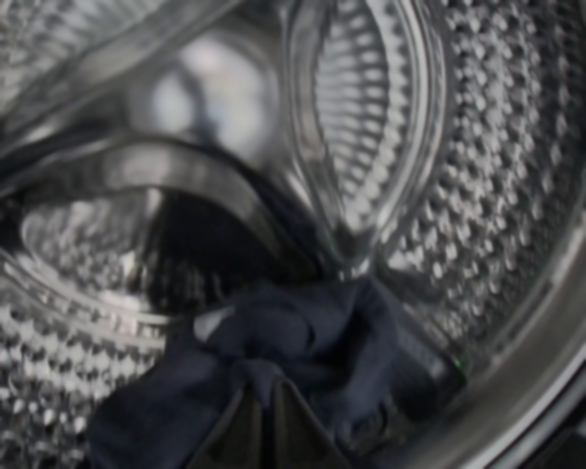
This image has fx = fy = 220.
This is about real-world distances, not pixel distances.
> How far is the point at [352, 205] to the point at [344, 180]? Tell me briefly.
Roughly 3.5cm.
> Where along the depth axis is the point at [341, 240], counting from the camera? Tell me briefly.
Looks like 24.7cm.
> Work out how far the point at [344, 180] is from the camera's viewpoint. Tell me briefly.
The camera is 22.1cm from the point at [344, 180].
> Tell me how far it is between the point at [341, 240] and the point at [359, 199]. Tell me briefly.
They're about 4.9cm apart.
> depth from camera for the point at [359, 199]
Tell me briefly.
Its depth is about 24.6cm.
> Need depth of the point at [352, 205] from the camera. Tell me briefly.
Roughly 24.5cm.
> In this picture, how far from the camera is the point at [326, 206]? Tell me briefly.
21.6cm or so.
